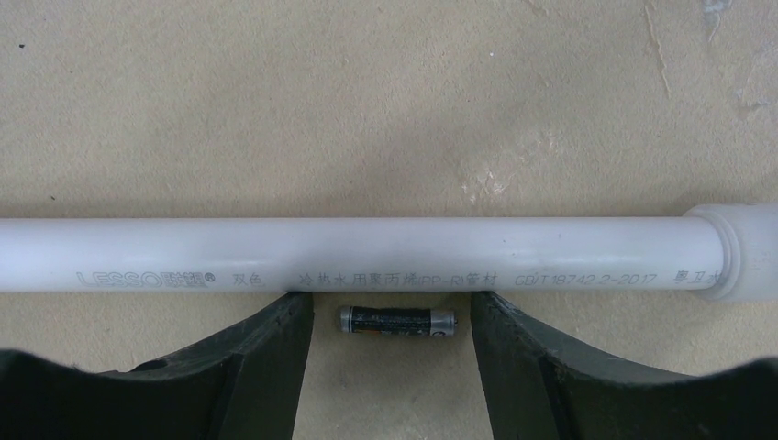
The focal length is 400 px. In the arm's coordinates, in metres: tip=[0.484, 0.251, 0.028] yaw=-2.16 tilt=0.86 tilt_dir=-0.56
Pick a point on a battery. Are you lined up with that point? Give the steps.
Battery: pixel (363, 320)
Spot straight below the gripper: (392, 294)
Offset right in the image ≈ -0.011 m
Offset up in the image ≈ -0.009 m
Image right, in the arm's axes = (cos(yaw), sin(yaw)) = (cos(-2.16), sin(-2.16)) = (-0.556, -0.831)
Image up, in the arm's axes = (-sin(yaw), cos(yaw)) = (0.831, -0.556)
Move = offset right × image right + offset up × image up = -0.011 × (-0.556, -0.831) + (-0.009) × (0.831, -0.556) = (-0.001, 0.014) m
Target = tip + move = (0.484, 0.251) + (-0.001, 0.014) = (0.483, 0.265) m
Distance to move = √((-0.001)² + 0.014²) = 0.014 m
Lined up (within 0.02 m)? 0.014 < 0.02, so yes
